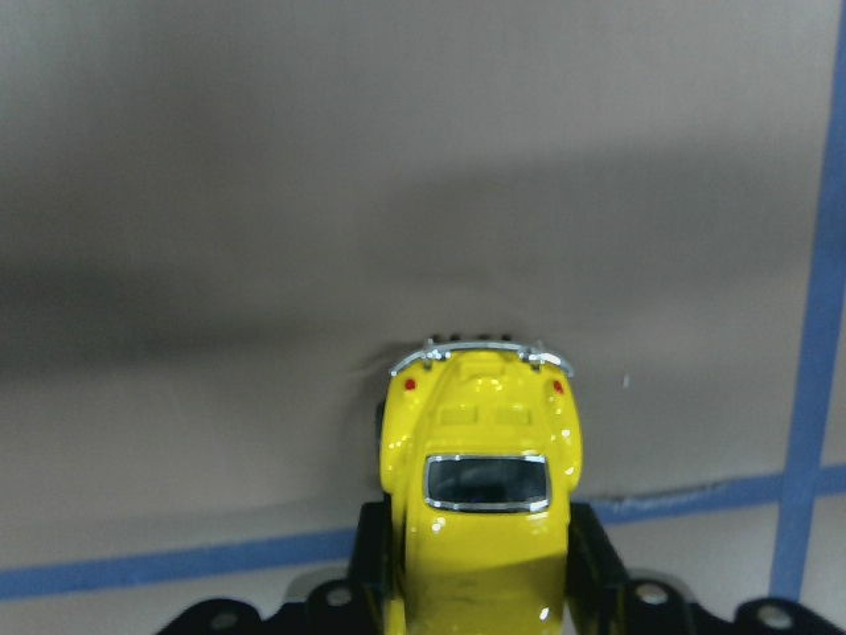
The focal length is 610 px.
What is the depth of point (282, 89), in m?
0.13
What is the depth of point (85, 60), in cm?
13.0
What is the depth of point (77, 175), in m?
0.14
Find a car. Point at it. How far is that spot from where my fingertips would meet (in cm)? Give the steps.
Where the fingertips would meet: pixel (474, 540), depth ≈ 16.0 cm
Car: pixel (480, 450), depth ≈ 12.7 cm
Forward = object depth - fingertip depth = 12.7 - 16.0 = -3.3 cm
Right of the fingertips ≈ -0.1 cm
Down from the fingertips ≈ -3.0 cm
Distance = sqrt(forward^2 + right^2 + down^2) = sqrt((-3.3)^2 + (-0.1)^2 + (-3.0)^2) = 4.5 cm
